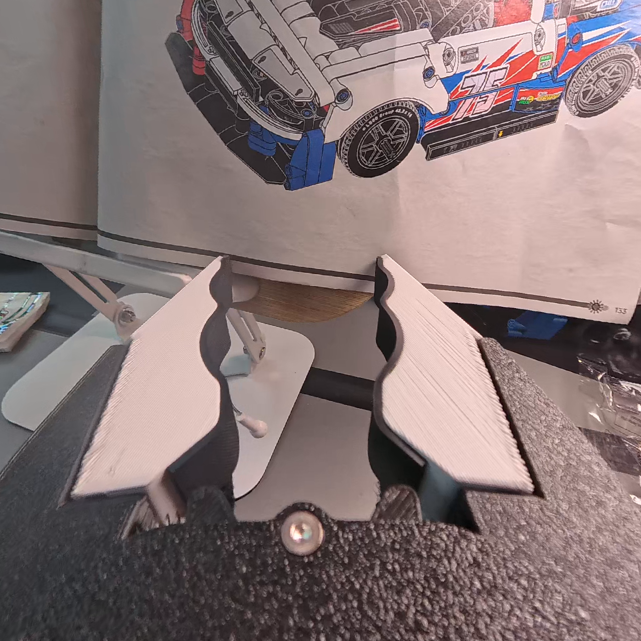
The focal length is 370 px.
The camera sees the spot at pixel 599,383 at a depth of 0.32 m.
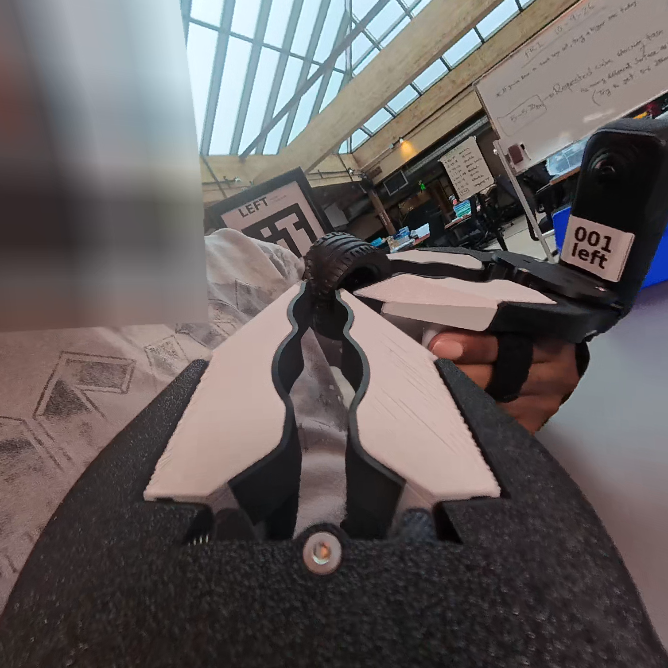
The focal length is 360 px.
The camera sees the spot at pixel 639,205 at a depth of 0.18 m.
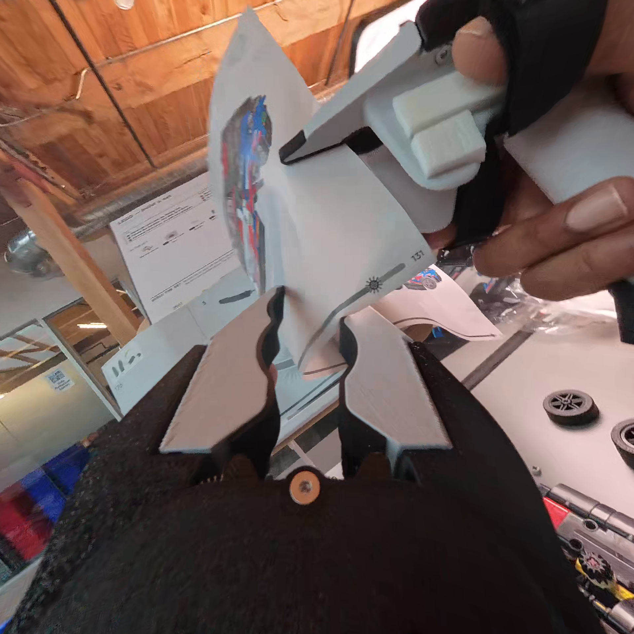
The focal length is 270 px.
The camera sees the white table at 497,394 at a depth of 0.38 m.
